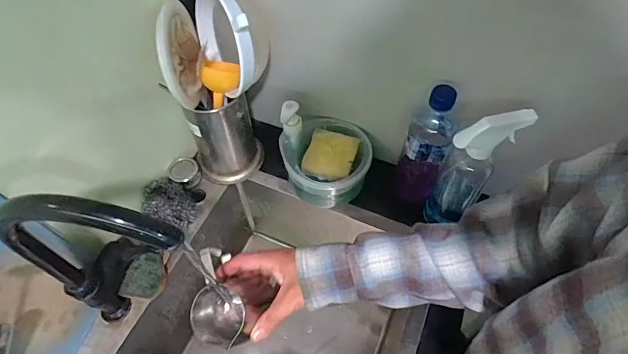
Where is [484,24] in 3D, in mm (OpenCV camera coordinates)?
(195, -174, 447)

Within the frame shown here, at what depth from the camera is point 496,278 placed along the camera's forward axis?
16.04 inches

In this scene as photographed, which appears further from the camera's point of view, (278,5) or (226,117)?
(226,117)

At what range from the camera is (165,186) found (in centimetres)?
62.6

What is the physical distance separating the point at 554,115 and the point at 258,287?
1.450 ft

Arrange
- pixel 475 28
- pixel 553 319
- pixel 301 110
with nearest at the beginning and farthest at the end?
pixel 553 319 → pixel 475 28 → pixel 301 110

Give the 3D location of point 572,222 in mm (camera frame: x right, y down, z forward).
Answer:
(228, 41, 345)

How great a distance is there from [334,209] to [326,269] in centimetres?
22.9

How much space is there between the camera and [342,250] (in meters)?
0.44

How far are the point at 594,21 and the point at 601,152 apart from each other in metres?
0.14

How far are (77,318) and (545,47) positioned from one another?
0.68 m

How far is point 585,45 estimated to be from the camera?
0.43 m

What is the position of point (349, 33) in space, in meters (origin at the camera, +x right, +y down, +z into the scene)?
(0.049, -0.196, 0.532)

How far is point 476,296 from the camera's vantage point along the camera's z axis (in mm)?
419

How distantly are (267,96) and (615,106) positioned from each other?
1.646 ft

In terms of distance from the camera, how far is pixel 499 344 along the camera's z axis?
1.226ft

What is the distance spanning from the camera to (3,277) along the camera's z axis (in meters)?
0.43

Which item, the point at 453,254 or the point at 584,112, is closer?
the point at 453,254

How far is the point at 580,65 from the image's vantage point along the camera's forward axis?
449 millimetres

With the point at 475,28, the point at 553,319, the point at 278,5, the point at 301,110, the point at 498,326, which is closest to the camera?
the point at 553,319

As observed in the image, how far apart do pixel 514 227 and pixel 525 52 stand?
21.3 centimetres

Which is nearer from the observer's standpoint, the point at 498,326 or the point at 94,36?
the point at 498,326

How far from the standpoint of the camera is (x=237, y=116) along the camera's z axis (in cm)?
59.7
